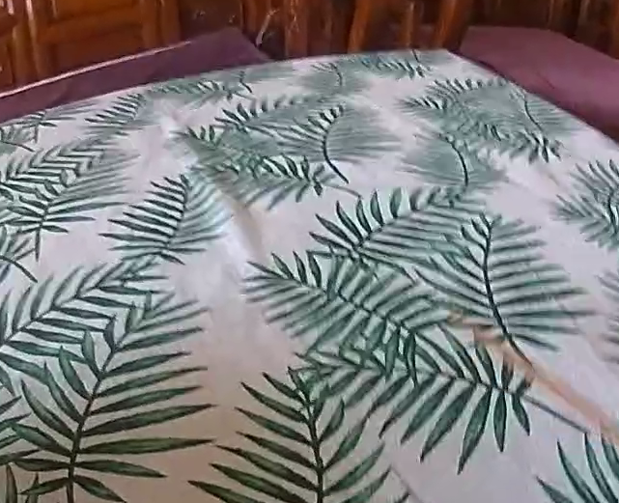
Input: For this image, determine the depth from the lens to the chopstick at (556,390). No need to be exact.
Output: Roughly 24cm from the viewpoint.
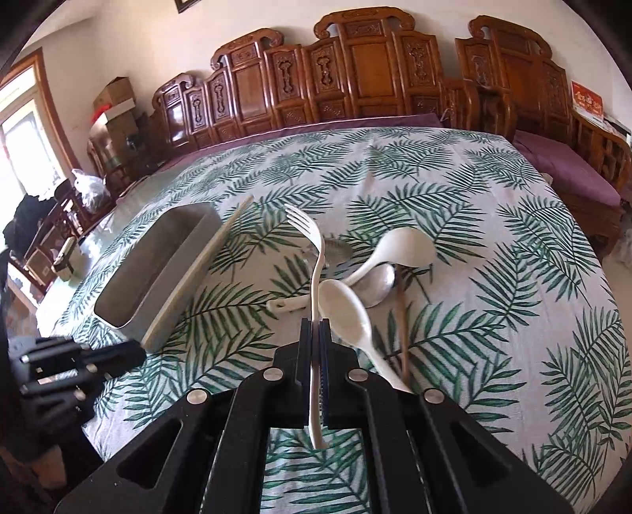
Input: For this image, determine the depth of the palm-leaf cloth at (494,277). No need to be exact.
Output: Roughly 19cm from the viewpoint.
